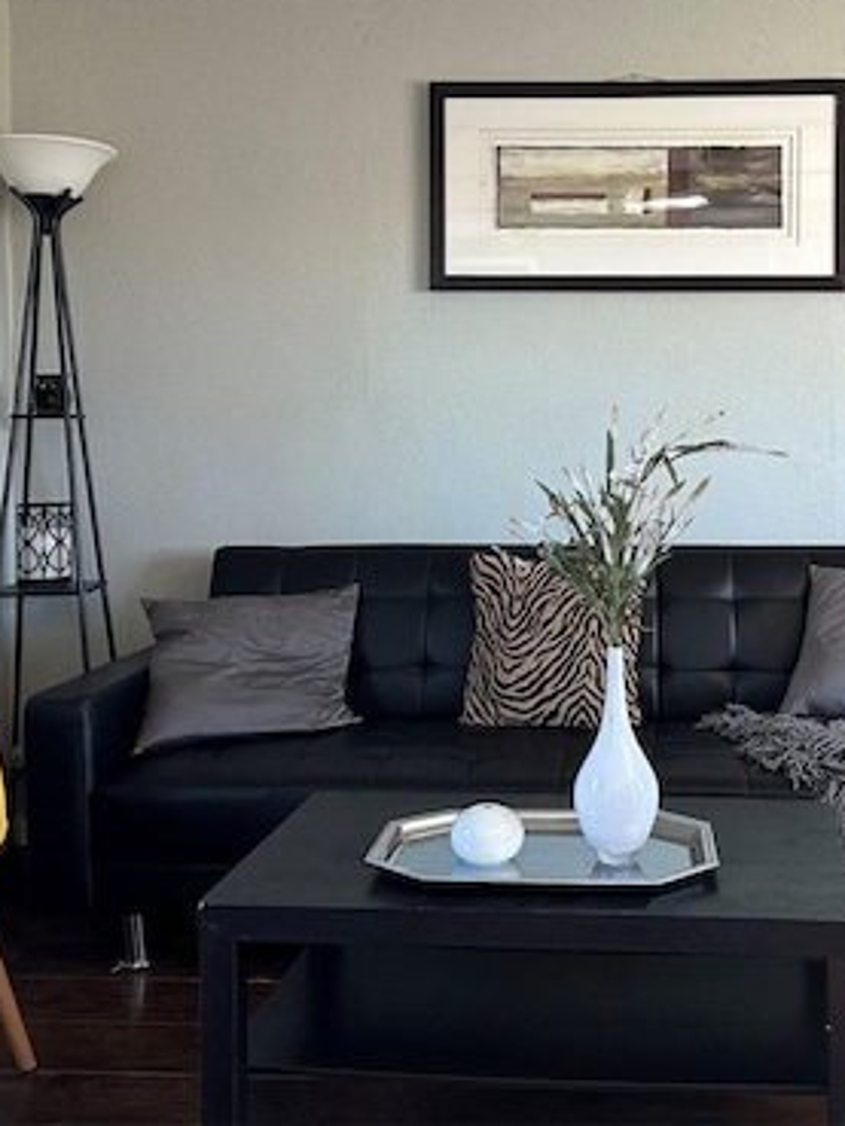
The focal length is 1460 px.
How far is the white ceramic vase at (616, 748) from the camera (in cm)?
224.6
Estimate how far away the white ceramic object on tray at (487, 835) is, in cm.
220.5
